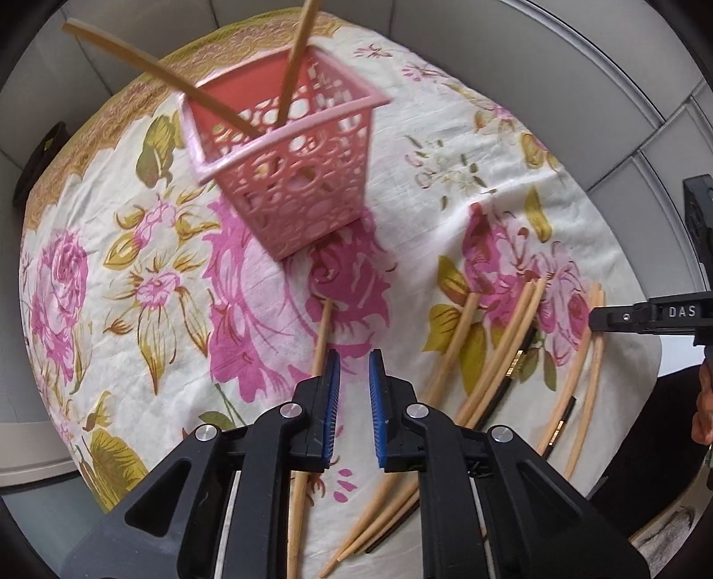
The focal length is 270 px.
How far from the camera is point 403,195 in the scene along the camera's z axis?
18.9 cm

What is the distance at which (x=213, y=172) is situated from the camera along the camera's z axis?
0.08 m

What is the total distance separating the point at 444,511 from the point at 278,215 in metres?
0.13

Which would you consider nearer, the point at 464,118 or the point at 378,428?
the point at 378,428

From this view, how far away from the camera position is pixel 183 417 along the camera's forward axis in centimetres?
14.7

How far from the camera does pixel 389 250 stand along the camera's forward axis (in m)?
0.18

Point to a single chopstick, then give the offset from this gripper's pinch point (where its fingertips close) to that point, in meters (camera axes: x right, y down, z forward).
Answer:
[319,348], offset (-0.022, -0.001, 0.031)

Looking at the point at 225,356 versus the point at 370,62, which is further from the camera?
the point at 370,62

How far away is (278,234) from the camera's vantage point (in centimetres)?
14.5

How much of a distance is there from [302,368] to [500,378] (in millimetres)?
127

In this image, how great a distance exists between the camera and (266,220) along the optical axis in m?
0.13

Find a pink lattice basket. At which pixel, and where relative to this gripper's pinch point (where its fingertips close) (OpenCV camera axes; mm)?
[290, 165], offset (-26, -85, -31)

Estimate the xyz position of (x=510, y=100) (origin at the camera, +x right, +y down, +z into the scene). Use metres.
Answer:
(0.386, -0.480, 0.488)

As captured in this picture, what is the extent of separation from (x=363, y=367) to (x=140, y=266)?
189mm

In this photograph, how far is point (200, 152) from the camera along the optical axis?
0.08m

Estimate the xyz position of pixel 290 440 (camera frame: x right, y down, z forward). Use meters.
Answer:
(-0.019, 0.042, 0.069)

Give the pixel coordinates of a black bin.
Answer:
(38, 165)

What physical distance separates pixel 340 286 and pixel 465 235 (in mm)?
93

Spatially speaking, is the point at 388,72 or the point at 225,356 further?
the point at 388,72

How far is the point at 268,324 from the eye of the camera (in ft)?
0.54
